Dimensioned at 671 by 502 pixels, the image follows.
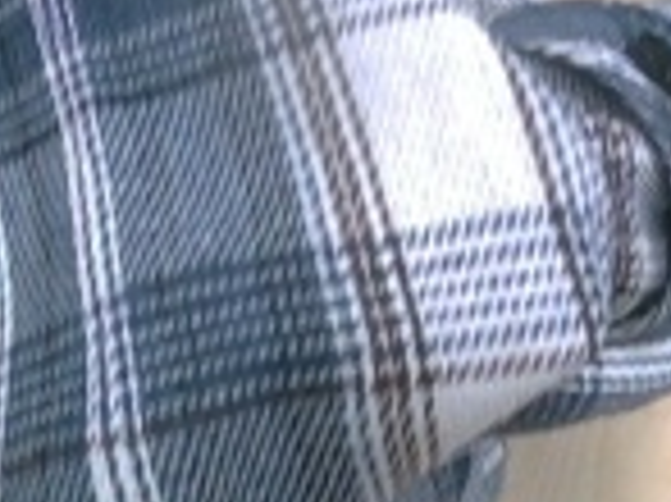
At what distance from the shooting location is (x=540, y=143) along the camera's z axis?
0.334 feet

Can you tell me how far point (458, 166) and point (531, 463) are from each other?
0.486 ft

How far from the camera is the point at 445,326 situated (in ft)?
0.313

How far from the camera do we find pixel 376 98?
10.3 cm

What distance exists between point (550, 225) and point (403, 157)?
1.6 cm

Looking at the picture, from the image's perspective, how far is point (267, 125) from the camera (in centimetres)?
10.5

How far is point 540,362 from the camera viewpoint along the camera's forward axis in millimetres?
96

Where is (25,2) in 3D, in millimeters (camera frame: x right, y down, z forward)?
(-38, -30, 118)

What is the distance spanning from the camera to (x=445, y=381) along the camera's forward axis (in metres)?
0.095

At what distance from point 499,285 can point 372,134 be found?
0.067 ft

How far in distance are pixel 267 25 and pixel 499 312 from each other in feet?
0.131

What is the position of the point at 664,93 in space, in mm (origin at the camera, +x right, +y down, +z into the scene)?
(43, -21, 131)

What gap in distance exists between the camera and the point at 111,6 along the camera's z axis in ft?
0.371

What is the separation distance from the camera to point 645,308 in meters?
0.131

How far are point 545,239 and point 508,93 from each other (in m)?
0.016

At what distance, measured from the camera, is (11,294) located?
0.357 ft

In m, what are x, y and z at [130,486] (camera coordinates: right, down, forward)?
(-0.020, 0.022, 0.093)
